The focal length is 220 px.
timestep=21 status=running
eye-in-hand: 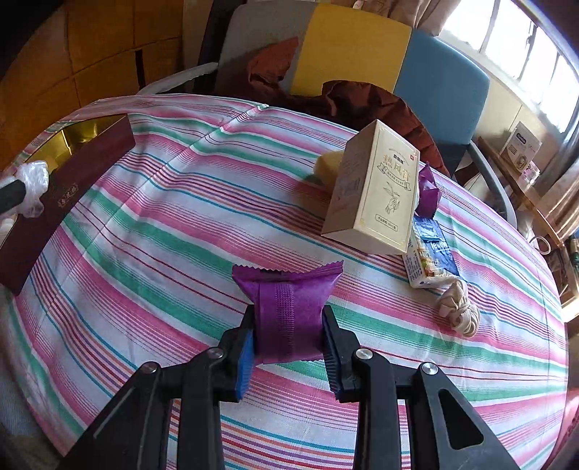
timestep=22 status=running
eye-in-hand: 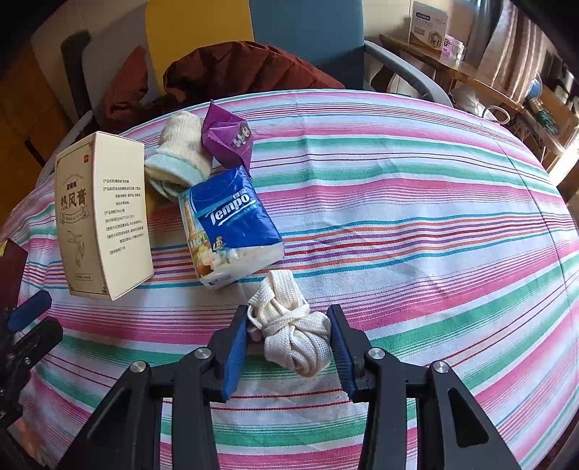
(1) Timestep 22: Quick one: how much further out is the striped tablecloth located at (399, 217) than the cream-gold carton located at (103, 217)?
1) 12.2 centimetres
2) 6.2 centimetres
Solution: 2
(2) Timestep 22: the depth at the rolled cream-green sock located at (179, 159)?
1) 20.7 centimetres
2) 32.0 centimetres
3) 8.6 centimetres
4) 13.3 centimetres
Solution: 4
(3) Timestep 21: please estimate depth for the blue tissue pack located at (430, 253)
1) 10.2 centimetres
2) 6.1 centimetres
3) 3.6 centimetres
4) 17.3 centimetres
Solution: 4
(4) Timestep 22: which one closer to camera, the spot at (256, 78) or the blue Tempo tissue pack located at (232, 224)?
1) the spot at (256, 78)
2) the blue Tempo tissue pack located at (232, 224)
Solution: 2
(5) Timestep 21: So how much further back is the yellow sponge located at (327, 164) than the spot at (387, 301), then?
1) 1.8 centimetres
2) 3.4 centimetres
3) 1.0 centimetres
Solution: 2
